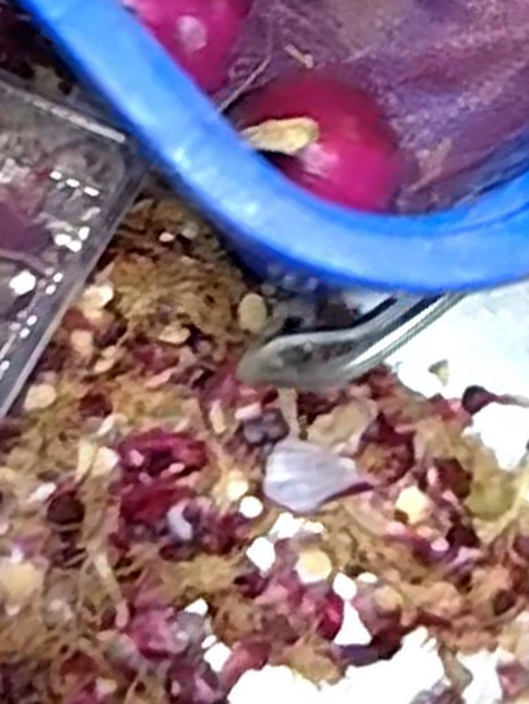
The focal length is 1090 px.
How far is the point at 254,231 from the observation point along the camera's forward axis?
0.971 ft

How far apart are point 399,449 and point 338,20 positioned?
0.742ft

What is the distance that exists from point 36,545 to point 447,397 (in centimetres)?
22.7

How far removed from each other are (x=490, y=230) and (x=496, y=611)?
12.17 inches

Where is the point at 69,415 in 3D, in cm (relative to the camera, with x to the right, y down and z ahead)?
(-9.4, 3.0, 52.9)

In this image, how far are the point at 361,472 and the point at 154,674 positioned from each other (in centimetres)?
13.6

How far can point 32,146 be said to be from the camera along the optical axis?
1.918 ft

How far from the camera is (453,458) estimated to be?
575mm

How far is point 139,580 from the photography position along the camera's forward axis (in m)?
0.545

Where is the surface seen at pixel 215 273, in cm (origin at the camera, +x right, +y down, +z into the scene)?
(-2.6, -4.2, 58.2)

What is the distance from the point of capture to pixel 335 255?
0.977ft

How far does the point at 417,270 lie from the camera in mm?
299

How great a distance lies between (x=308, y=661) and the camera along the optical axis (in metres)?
0.566

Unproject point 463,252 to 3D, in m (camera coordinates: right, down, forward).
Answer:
(0.054, -0.028, 0.302)

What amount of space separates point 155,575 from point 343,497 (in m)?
0.098

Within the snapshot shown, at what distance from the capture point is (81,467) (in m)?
0.523

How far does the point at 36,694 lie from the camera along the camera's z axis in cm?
54.0
